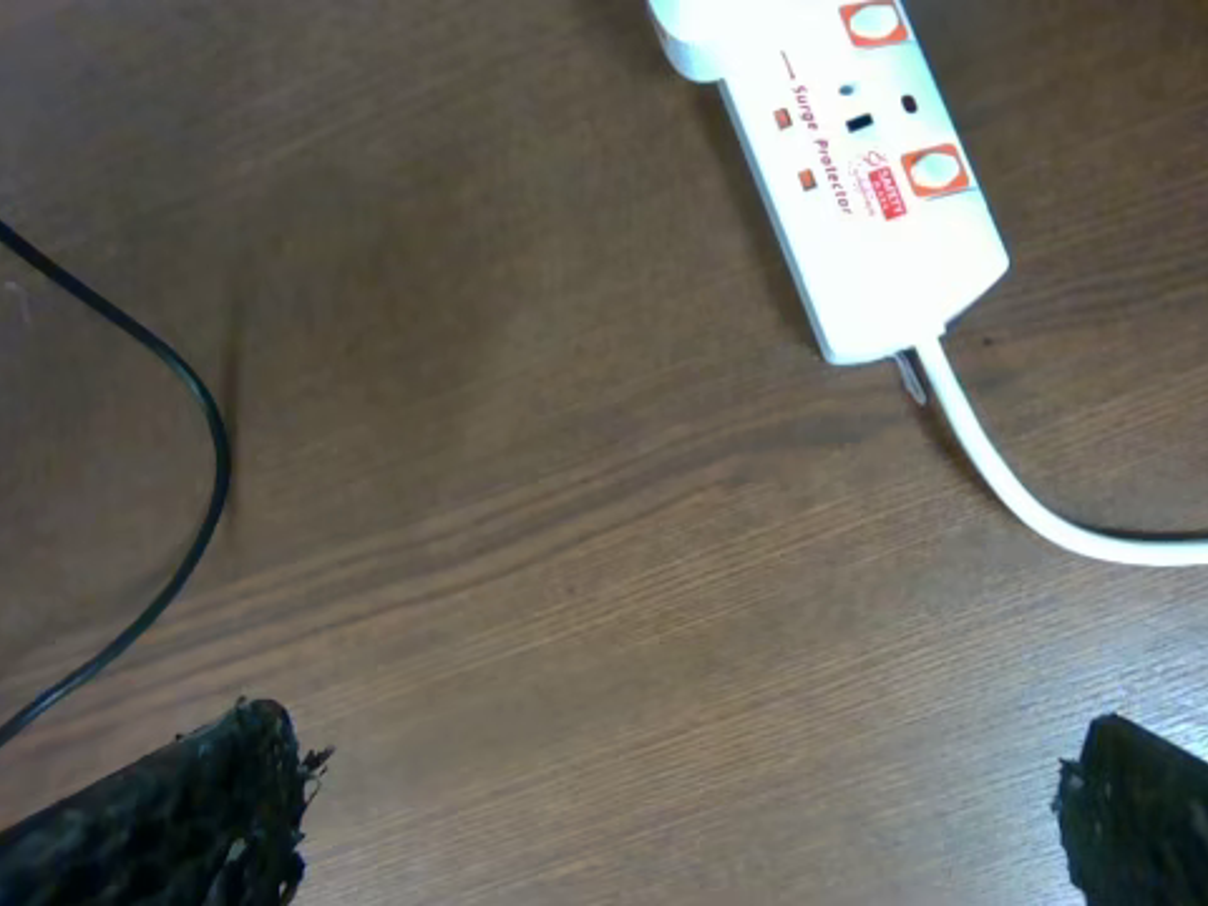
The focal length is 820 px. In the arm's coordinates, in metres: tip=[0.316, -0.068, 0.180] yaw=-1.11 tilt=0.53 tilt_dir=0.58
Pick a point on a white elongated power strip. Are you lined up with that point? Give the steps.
White elongated power strip: at (814, 61)
Spot straight below the gripper: (733, 602)
Gap right in the image ≈ 0.027 m
Gap up in the image ≈ 0.179 m
Image right, in the arm's axes = (cos(yaw), sin(yaw)) = (cos(-1.11), sin(-1.11)) = (0.445, -0.896)
Image up, in the arm's axes = (-sin(yaw), cos(yaw)) = (0.896, 0.445)
Move = gap right × image right + gap up × image up = 0.027 × (0.445, -0.896) + 0.179 × (0.896, 0.445) = (0.172, 0.055) m
New position = tip + move = (0.316, -0.068) + (0.172, 0.055) = (0.488, -0.013) m
Distance to move = √(0.172² + 0.055²) = 0.181 m
Lined up (within 0.02 m)? 0.181 ≥ 0.02, so no
